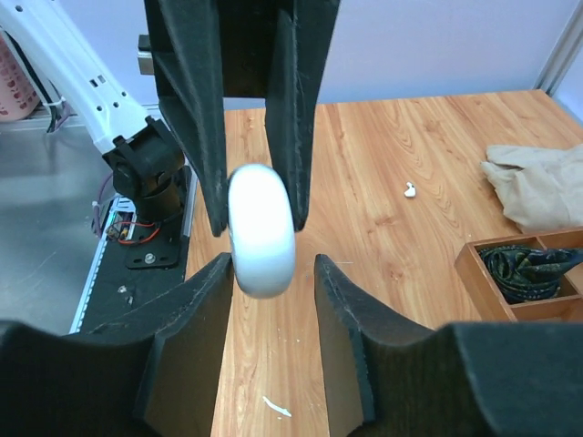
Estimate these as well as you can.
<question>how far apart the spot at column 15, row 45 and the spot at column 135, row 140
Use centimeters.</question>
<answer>They're about 43.0 centimeters apart.</answer>
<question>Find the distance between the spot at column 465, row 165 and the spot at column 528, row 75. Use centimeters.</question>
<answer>About 33.9 centimeters apart.</answer>
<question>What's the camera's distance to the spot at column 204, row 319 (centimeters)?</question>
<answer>Close to 9.6 centimeters.</answer>
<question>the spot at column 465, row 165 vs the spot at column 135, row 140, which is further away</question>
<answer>I think the spot at column 465, row 165.</answer>
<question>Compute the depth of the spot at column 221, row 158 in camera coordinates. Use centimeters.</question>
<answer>Looks like 11.6 centimeters.</answer>
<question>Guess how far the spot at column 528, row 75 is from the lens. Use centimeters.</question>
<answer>It's 74.6 centimeters away.</answer>
